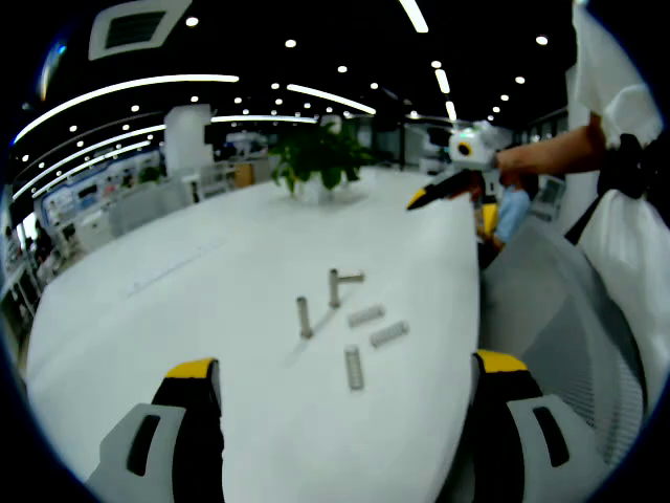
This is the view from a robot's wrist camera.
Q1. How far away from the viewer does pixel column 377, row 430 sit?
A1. 15.5 cm

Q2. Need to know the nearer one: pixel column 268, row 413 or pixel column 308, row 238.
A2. pixel column 268, row 413

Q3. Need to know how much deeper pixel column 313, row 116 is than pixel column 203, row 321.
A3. 496.6 cm

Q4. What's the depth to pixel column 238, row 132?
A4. 456.8 cm

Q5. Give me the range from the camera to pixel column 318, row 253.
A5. 46.0 cm

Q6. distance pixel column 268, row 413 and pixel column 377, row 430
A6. 10.3 cm

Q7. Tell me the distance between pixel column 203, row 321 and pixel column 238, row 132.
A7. 590.8 cm

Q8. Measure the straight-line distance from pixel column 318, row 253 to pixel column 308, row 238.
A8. 7.9 cm

